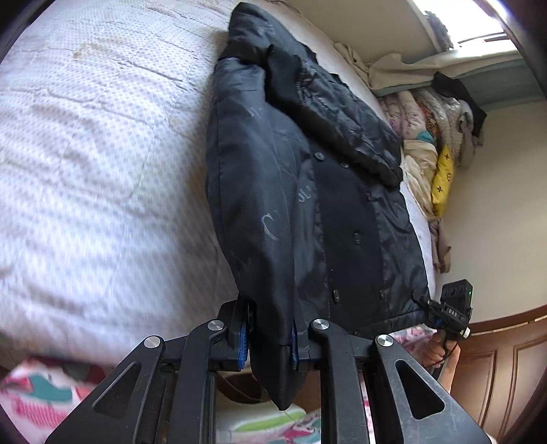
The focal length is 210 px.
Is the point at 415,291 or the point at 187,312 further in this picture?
the point at 415,291

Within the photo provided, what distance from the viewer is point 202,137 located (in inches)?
6.03

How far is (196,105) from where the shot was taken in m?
0.156

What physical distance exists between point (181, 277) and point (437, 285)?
3.804 ft

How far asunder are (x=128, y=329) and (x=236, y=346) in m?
0.074

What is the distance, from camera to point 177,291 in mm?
118

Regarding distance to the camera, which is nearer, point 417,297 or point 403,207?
point 417,297

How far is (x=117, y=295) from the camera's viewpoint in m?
0.092

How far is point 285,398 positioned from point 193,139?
7.01 inches

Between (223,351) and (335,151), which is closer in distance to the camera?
(223,351)

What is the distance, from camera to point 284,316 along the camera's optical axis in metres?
0.079

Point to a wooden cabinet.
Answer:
(506, 369)

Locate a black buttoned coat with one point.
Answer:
(308,191)

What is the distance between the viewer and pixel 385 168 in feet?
1.073

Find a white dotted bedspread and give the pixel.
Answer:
[85, 164]

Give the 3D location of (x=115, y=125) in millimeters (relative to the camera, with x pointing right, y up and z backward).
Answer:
(-106, 74, -104)

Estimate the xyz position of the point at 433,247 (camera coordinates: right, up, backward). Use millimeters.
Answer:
(778, -75, -762)

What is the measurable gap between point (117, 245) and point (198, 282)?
5.7 centimetres

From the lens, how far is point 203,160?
0.149 meters

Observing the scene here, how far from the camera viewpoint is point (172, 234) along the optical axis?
12.3cm
